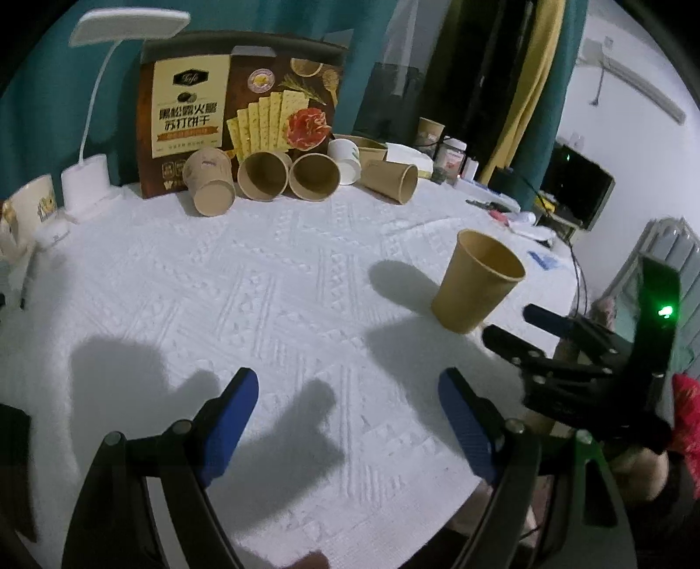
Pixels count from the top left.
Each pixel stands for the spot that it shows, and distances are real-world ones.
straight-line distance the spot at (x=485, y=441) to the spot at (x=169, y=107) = 45.5 cm
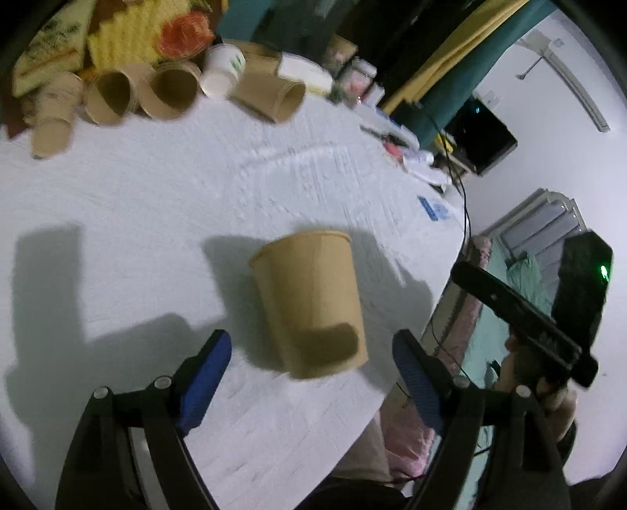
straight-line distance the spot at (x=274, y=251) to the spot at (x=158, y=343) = 9.5 cm
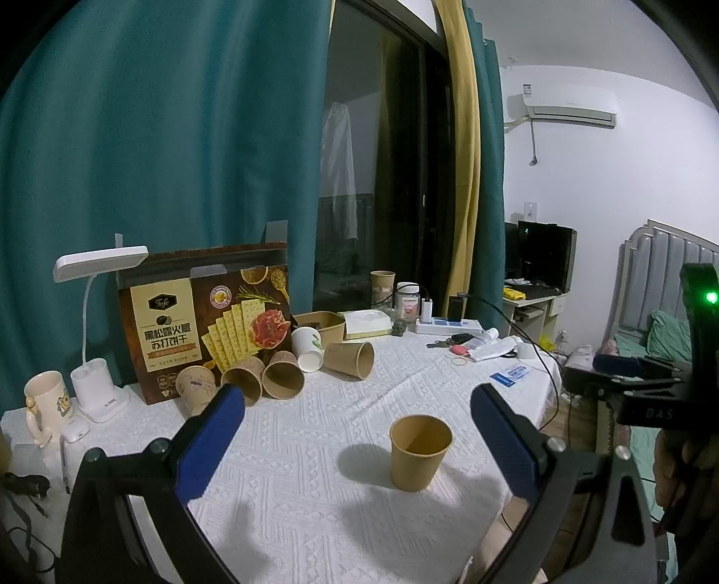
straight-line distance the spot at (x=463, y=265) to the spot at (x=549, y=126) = 174.8 cm
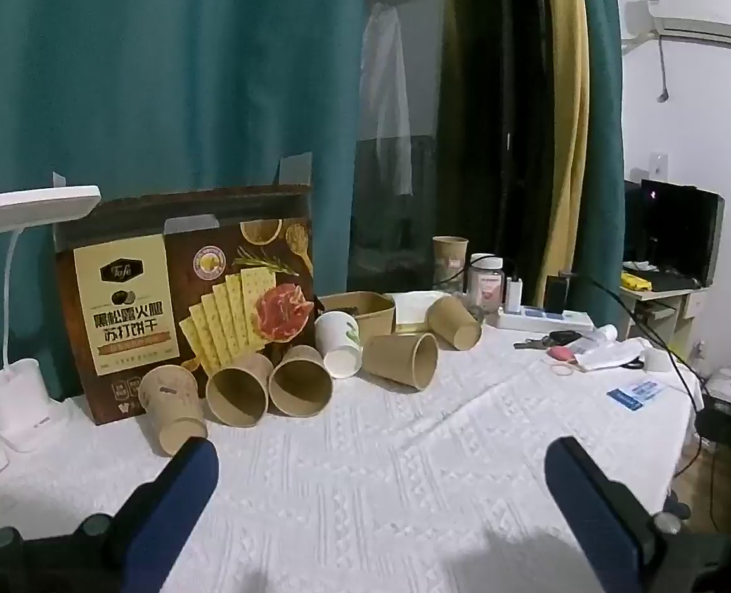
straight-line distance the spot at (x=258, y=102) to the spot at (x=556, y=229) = 88.7 cm
